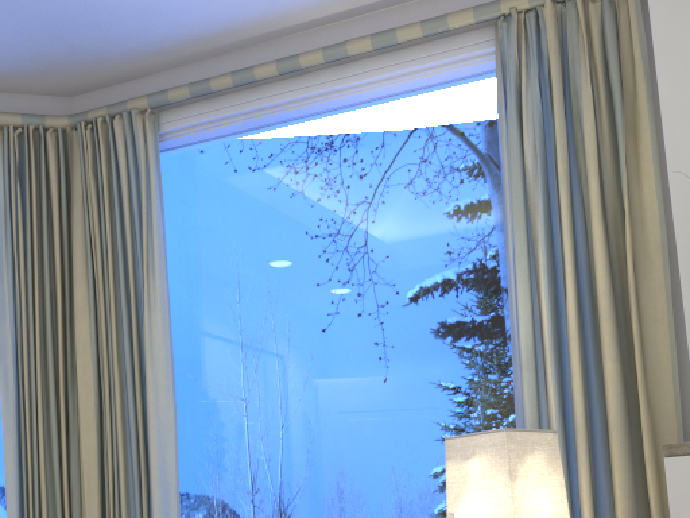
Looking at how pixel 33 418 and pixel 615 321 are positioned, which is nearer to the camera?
pixel 615 321

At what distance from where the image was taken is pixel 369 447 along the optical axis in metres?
3.40

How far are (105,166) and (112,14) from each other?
1.76 feet

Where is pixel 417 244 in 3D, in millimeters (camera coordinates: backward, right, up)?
(-3474, 204, 38)

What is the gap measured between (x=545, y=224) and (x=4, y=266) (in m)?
1.68

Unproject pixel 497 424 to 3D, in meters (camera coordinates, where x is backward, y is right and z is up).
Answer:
(-3.27, 0.42, -0.45)

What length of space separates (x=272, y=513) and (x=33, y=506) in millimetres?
747

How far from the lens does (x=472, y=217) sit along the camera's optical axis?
135 inches

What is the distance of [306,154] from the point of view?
145 inches

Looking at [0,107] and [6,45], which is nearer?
[6,45]

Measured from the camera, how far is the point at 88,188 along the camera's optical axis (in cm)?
380

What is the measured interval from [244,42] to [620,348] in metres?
1.49

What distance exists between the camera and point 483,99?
3487mm

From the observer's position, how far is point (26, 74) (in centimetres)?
378

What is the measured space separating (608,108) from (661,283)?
0.49 m

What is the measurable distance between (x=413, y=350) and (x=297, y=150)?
74cm

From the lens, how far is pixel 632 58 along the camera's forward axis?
320 centimetres

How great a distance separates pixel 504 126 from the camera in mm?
3309

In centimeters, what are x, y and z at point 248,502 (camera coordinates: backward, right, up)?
(-352, -29, -73)

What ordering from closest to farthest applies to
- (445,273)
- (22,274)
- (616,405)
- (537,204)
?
(616,405) < (537,204) < (445,273) < (22,274)

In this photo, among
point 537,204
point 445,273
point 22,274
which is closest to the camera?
point 537,204

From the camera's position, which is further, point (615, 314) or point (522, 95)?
point (522, 95)

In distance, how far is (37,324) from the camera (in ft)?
12.1
